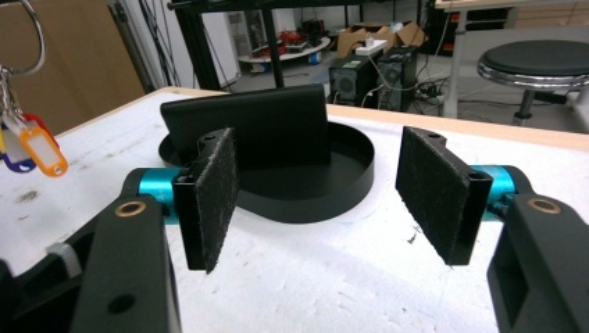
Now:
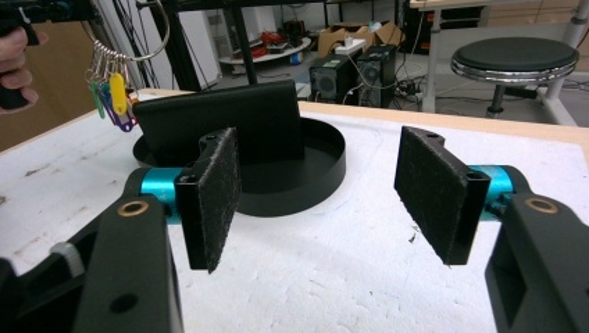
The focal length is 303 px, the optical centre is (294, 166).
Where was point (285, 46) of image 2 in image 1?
[304, 46]
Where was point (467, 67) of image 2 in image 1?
[495, 71]
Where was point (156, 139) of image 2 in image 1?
[182, 139]
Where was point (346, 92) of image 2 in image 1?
[366, 93]
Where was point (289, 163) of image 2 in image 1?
[315, 167]
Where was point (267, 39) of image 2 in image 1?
[286, 38]
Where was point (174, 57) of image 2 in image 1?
[195, 55]
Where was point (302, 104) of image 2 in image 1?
[328, 108]
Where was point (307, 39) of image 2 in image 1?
[326, 39]
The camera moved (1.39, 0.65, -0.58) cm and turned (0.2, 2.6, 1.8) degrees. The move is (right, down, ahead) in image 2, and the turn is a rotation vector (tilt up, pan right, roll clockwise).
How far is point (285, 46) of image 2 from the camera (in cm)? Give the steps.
Same point in image 1: (304, 46)
Lens distortion: small
With the camera's turn undone = (304, 46) rotated by (-0.2, -2.6, -1.8) degrees = (286, 47)
Parallax in x = 286 − 285 = 1 px, too small to triangulate
Estimated depth ≈ 304.3 cm
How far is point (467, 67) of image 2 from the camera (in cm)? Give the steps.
Same point in image 1: (495, 71)
Lens distortion: small
With the camera's turn undone = (495, 71) rotated by (-0.2, -2.6, -1.8) degrees = (473, 69)
Parallax in x = 473 − 467 = 6 px, too small to triangulate
Estimated depth ≈ 88.9 cm
